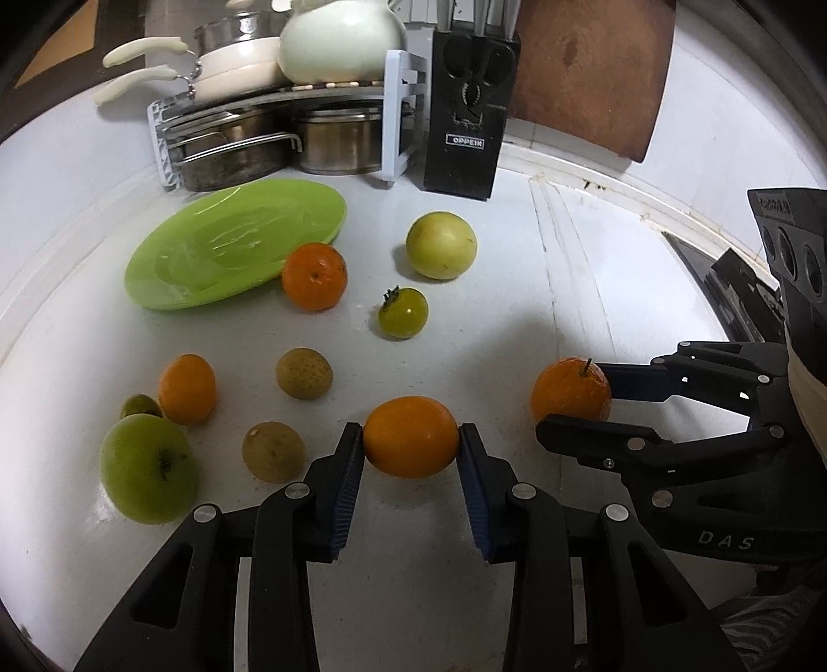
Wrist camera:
Operator: Can you tell how far the black knife block is from the camera?
Robot: 0.267 m.
Operator: Can you tell how far the yellow-green apple @ (441, 246) is from the camera?
Robot: 0.198 m.
Operator: Can you tell how far the smooth orange is from the camera?
Robot: 0.106 m.
Operator: Can you tell how far the tiny green fruit is from the camera?
Robot: 0.119 m.
Operator: Can you tell how far the green tomato is from the camera?
Robot: 0.173 m.
Operator: Can you tell how far the green plate is from the camera?
Robot: 0.244 m.
Operator: Tell me if the green tomato is wider than 0.01 m.
Robot: Yes.
